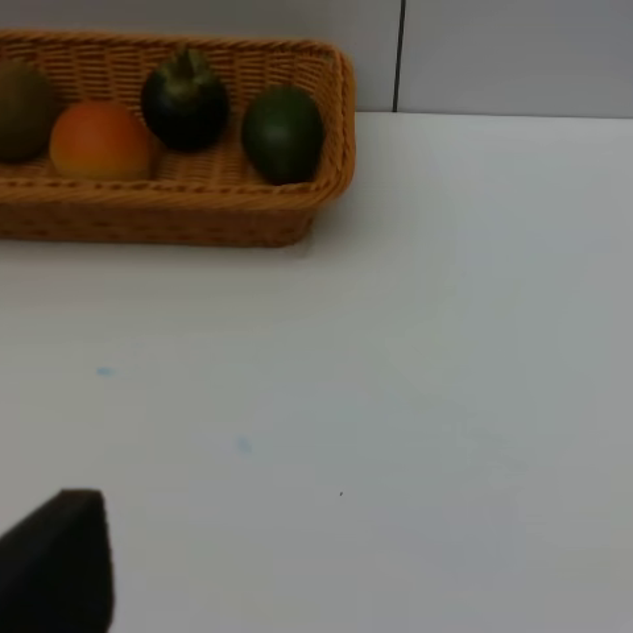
The separation between the fingertips and the light basket at (148, 218) measures 43.3 cm.
